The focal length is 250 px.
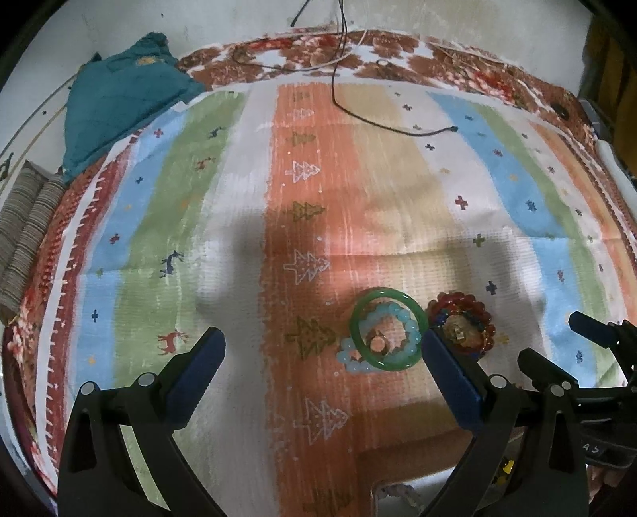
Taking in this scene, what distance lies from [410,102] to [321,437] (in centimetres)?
52.0

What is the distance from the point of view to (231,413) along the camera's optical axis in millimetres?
162

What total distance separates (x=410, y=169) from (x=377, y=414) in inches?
11.03

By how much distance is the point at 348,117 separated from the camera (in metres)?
0.339

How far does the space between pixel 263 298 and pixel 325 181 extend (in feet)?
0.500

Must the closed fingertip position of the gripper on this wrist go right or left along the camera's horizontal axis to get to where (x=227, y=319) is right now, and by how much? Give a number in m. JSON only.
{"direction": "left", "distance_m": 0.083}

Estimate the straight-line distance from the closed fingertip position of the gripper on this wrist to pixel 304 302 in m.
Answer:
0.081

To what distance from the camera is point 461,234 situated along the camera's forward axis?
239 millimetres

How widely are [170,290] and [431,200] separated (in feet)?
0.995

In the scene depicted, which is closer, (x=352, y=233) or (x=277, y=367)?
(x=277, y=367)

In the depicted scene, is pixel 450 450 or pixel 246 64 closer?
pixel 450 450

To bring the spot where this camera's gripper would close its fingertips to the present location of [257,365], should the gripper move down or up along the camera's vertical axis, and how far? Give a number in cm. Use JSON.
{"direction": "down", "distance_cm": 4.9}

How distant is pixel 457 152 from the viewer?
0.307 metres

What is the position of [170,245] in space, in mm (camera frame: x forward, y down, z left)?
(233, -19, 167)

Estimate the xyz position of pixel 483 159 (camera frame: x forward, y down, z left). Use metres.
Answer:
(0.304, -0.164, -0.257)

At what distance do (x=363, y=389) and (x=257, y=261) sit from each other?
14.8cm

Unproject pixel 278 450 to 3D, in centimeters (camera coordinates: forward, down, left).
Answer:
(14.6, 14.5, 3.4)

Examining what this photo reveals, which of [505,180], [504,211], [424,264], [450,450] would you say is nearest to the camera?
[450,450]

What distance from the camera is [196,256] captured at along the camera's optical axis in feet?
0.737

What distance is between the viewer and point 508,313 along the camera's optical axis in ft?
0.652

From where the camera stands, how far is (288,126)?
32.6 centimetres

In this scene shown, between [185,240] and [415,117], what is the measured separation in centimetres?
39.7

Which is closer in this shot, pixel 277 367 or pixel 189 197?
pixel 277 367

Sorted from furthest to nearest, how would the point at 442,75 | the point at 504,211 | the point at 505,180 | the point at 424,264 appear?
the point at 442,75, the point at 505,180, the point at 504,211, the point at 424,264

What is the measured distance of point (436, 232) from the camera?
24.1 centimetres

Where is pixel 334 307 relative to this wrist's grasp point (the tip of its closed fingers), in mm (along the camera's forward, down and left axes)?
(79, 4, -11)

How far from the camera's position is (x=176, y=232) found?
0.788 ft
